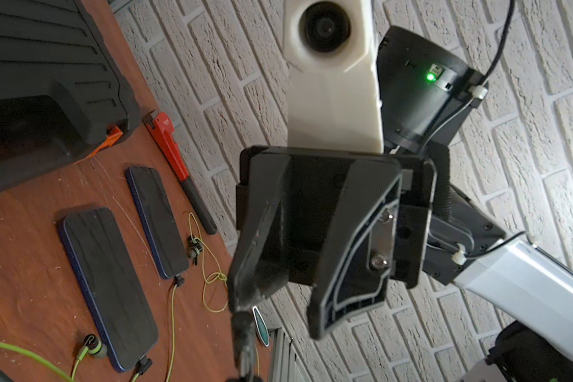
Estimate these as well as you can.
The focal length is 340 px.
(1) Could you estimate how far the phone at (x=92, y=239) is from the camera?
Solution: The camera is 33.3cm from the phone at (x=92, y=239).
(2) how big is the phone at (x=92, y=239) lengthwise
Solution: It's 14.5cm long.
